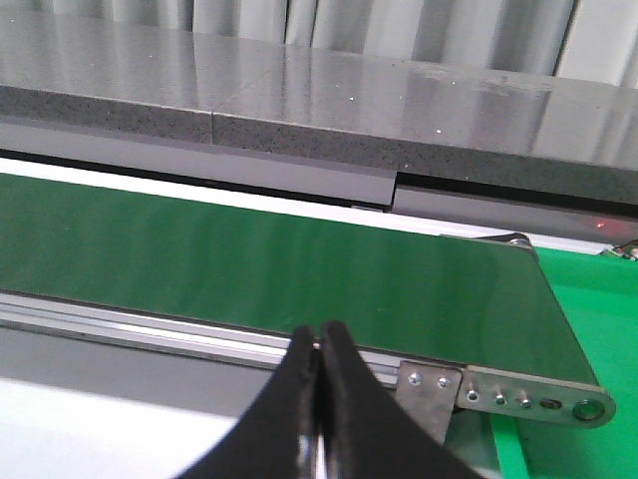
Query: Hey, which is nearer the camera, the surface at (463, 142) or the surface at (117, 319)?
Result: The surface at (117, 319)
Query: how far past the surface at (401, 366) is the surface at (286, 251), depth-wise
Answer in meters.
Result: Roughly 0.083 meters
Query: Q: distance between the surface at (543, 32) and the surface at (463, 142) (meters)?
Result: Roughly 0.645 meters
Query: Depth order question: does the surface at (188, 317) come after the surface at (543, 32) going away from the camera? Answer yes or no.
Result: No
Query: Using depth, how far is the surface at (485, 338) from the surface at (188, 317) (meters)?
Result: Roughly 0.176 meters
